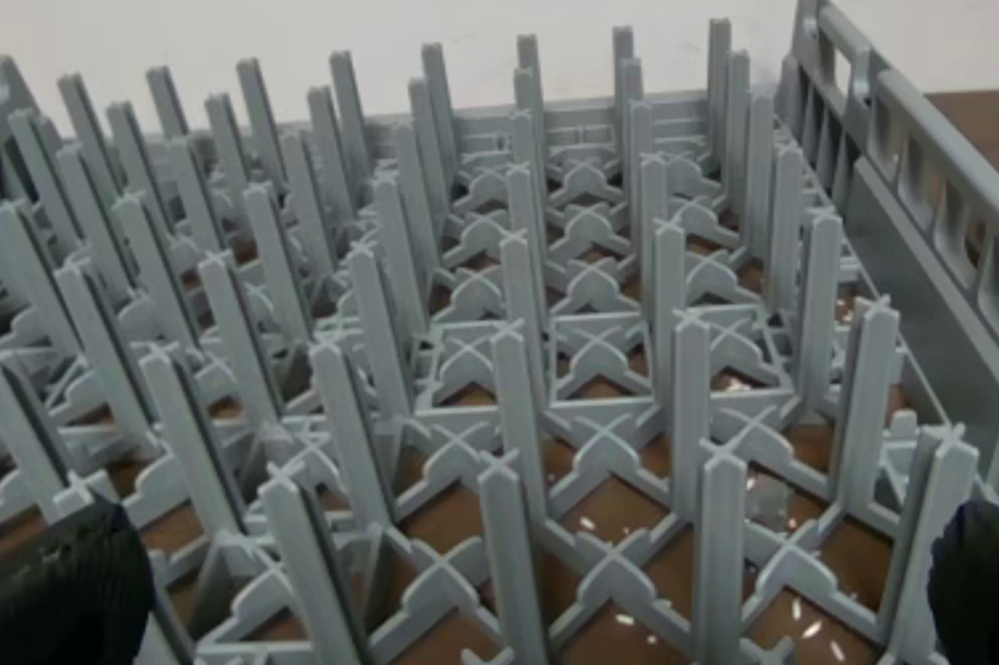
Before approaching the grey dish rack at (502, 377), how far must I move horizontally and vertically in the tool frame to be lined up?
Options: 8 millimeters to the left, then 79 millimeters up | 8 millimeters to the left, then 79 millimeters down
8 millimeters to the left, then 79 millimeters down

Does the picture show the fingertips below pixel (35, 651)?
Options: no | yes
no

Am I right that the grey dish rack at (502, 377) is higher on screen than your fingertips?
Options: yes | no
yes

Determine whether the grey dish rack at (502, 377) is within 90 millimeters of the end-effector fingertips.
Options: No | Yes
No

